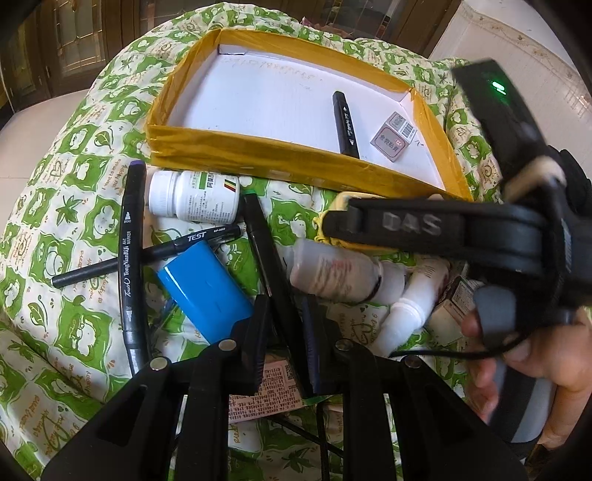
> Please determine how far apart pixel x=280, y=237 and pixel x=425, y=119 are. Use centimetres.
29
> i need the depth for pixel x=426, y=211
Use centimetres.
6
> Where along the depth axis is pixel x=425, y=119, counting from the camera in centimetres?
25
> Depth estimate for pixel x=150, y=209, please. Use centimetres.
12
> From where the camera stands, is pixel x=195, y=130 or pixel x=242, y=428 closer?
pixel x=242, y=428
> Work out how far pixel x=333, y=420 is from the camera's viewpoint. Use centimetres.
11
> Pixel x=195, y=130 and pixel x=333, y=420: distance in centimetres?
20
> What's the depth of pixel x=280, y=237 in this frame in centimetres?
16
